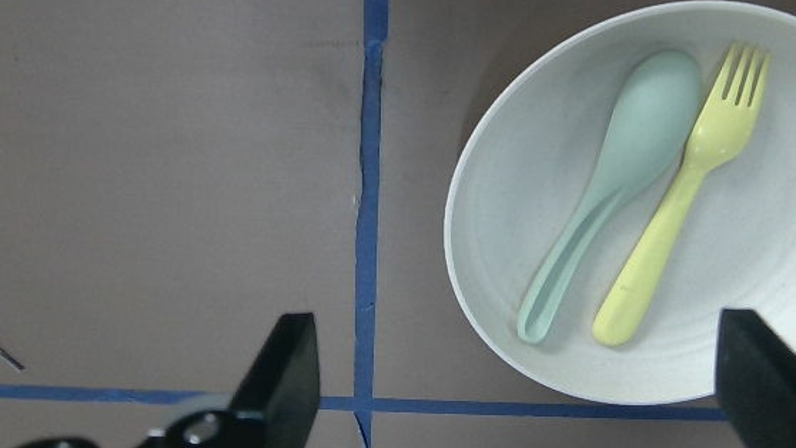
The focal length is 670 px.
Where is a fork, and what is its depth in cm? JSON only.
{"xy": [721, 134], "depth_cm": 27.6}
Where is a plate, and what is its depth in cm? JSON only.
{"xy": [785, 238], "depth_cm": 31.7}
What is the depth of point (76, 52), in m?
0.270
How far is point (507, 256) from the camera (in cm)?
30.8
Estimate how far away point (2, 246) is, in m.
0.306
